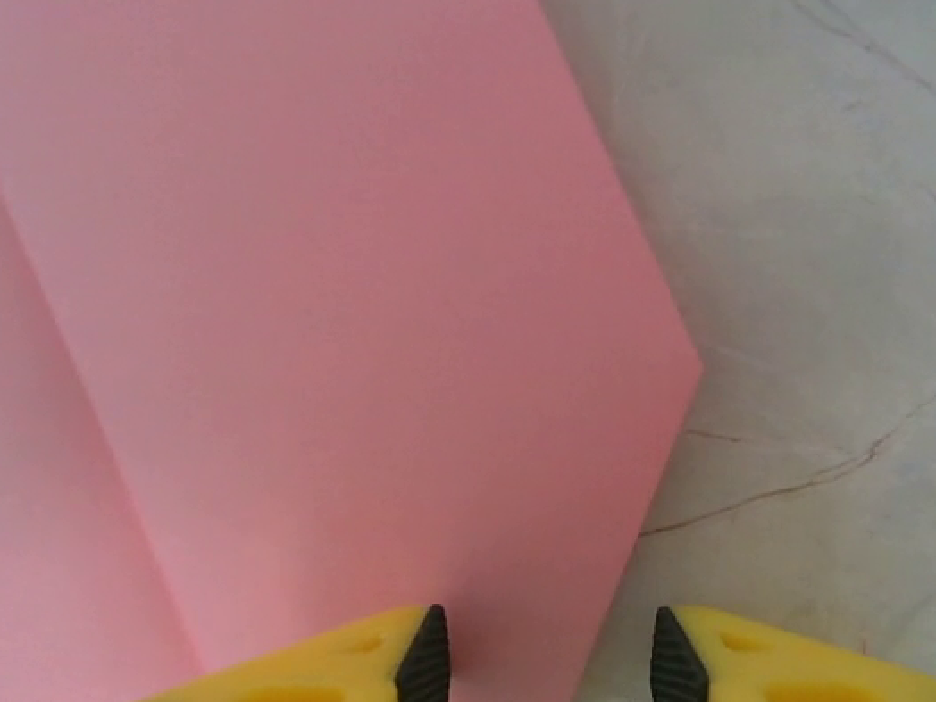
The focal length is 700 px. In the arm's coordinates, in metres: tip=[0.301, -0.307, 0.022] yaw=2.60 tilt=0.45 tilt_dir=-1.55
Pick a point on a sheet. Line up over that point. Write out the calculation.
Sheet: at (340, 268)
Going straight down, the gripper lands at: (554, 636)
Offset right in the image ~ -0.028 m
Offset up in the image ~ 0.050 m
Image right, in the arm's axes = (cos(yaw), sin(yaw)) = (cos(2.60), sin(2.60)) = (-0.857, 0.516)
Image up, in the arm's axes = (-sin(yaw), cos(yaw)) = (-0.516, -0.857)
Move = offset right * image right + offset up * image up = -0.028 * (-0.857, 0.516) + 0.050 * (-0.516, -0.857) = (-0.002, -0.057) m
New position = tip + move = (0.301, -0.307) + (-0.002, -0.057) = (0.299, -0.364) m
Length of the move = sqrt((-0.002)**2 + (-0.057)**2) = 0.057 m
Lined up before the move (within 0.02 m)? 0.057 >= 0.02, so no
